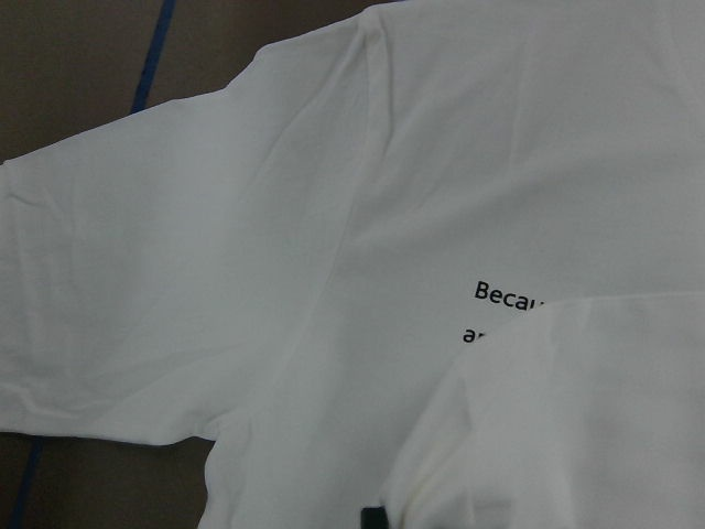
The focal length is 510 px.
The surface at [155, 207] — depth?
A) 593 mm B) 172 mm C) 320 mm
C
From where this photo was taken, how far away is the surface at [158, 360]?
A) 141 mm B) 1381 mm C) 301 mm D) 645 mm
C
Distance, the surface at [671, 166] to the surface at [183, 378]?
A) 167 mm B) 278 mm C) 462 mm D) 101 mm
B
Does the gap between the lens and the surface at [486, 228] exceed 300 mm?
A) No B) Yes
A
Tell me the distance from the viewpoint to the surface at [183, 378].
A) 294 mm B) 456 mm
A
